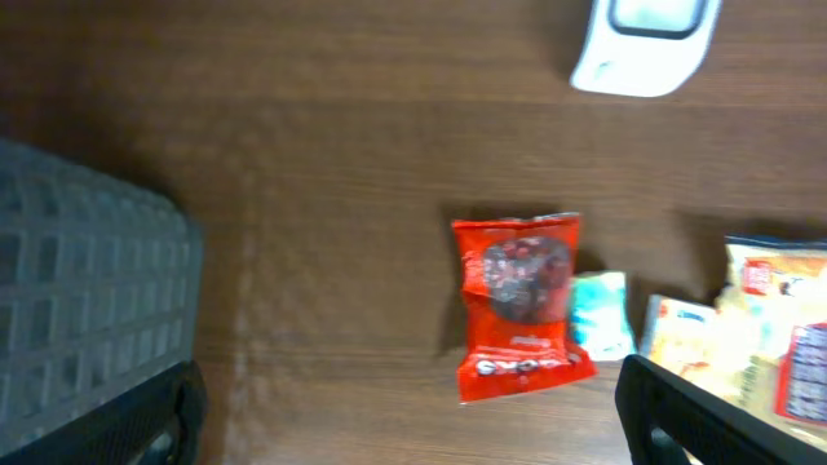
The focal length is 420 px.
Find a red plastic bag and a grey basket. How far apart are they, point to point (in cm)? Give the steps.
Red plastic bag: at (523, 359), depth ~ 35.7 cm
Grey basket: at (101, 243), depth ~ 26.7 cm
Gap across the image ~ 31.1 cm
Depth gap = 35.7 - 26.7 = 9.0 cm
Total distance = sqrt(gap across the image**2 + depth gap**2) = sqrt(31.1**2 + 9.0**2) = 32.4 cm
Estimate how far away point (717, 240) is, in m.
0.38
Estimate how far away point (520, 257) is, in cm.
36.9
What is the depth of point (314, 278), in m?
0.42
